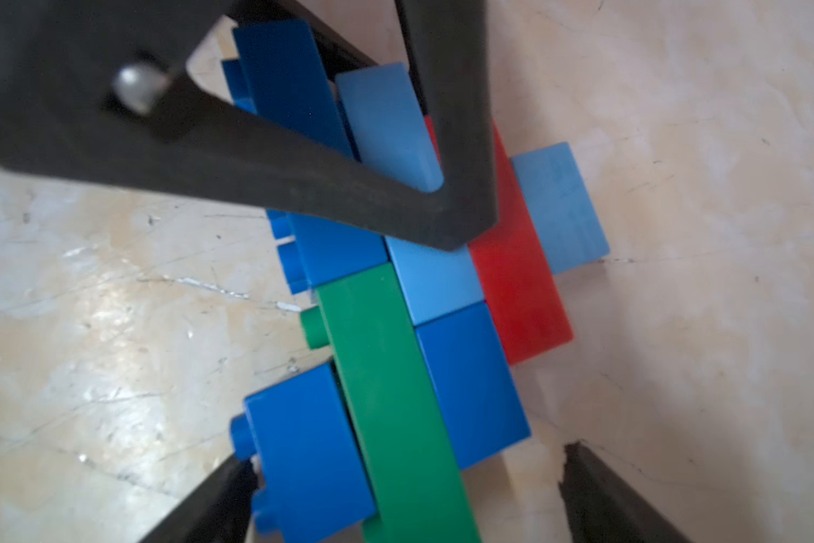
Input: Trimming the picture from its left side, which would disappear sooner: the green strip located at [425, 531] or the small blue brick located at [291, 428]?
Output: the small blue brick
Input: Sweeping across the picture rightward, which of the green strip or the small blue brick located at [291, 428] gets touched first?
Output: the small blue brick
